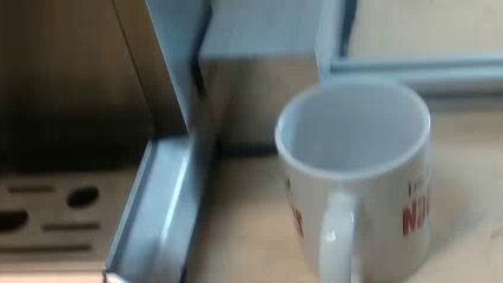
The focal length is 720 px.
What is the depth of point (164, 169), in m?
0.433
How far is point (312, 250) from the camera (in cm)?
41.1
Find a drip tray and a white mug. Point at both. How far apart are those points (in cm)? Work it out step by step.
Drip tray: pixel (61, 258), depth ≈ 38.8 cm
White mug: pixel (352, 136), depth ≈ 42.4 cm
Gap in the image plane ≈ 17.3 cm
Depth gap = 42.4 - 38.8 = 3.6 cm
Distance = √(gap in the image plane² + depth gap²) = √(17.3² + 3.6²) = 17.7 cm
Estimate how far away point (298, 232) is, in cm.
41.6
